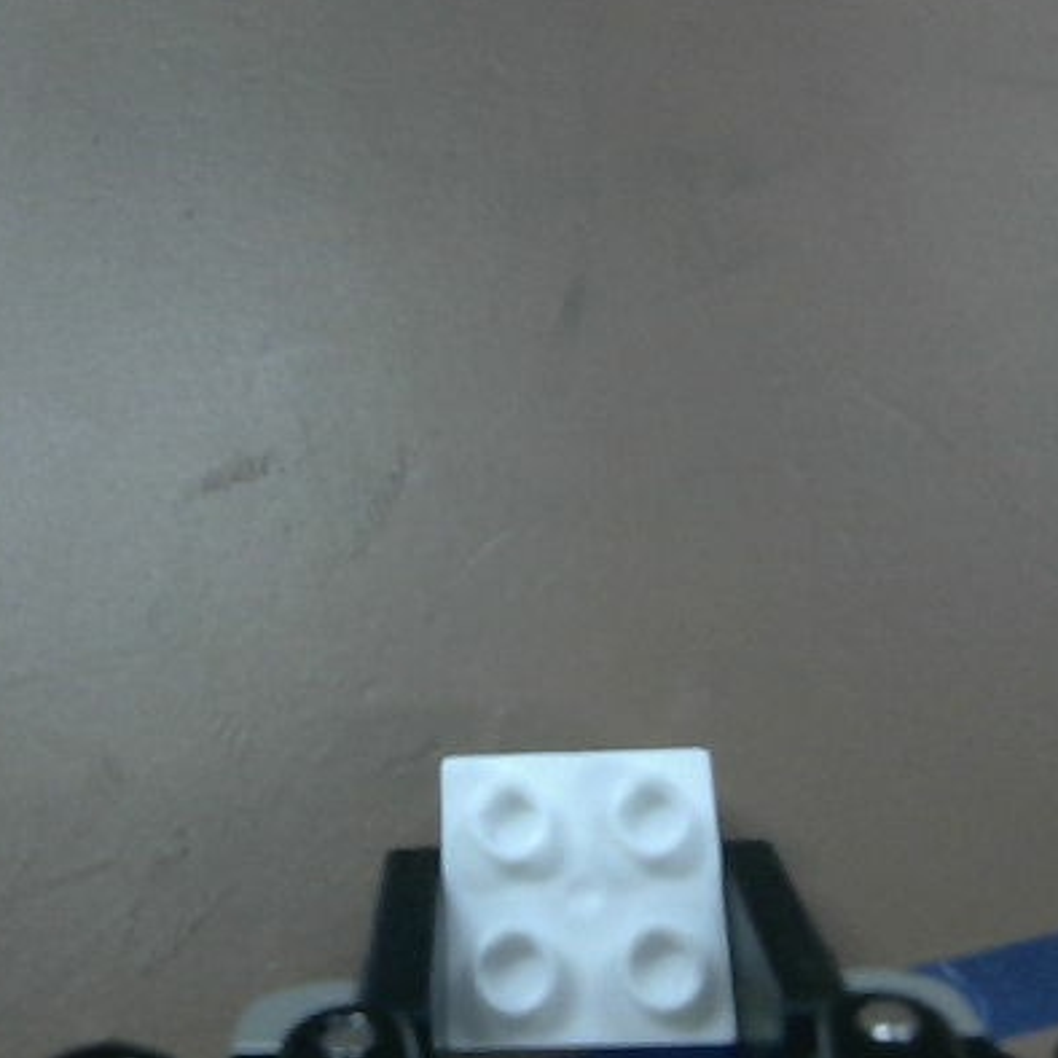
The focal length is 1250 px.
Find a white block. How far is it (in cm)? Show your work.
Location: (581, 860)
Opposite edges: (578, 755), (587, 1045)
Apparent span = sqrt((587 - 578)^2 + (1045 - 755)^2) = 290 px
True span ≈ 3.2 cm
Depth = focal length * true span / apparent span = 1250 * 3.2 / 290 = 13.8 cm
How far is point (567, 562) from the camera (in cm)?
18.2
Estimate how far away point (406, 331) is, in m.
0.200
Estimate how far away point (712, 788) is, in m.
0.151
